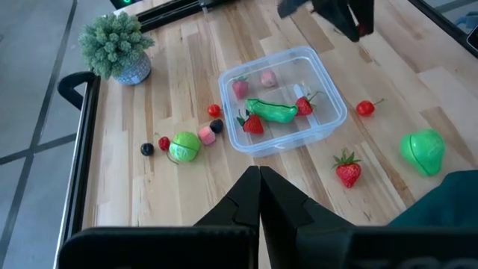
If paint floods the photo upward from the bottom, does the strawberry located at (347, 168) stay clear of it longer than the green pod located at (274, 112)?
No
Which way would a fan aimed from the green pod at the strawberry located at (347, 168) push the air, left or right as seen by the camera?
Right
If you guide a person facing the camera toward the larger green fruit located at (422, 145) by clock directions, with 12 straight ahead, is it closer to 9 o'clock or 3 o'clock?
9 o'clock
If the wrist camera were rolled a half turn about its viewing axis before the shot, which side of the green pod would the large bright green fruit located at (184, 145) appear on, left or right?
Right
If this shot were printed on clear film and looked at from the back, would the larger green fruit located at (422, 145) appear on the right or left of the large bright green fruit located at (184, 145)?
Left
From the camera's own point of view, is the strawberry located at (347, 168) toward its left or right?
Right
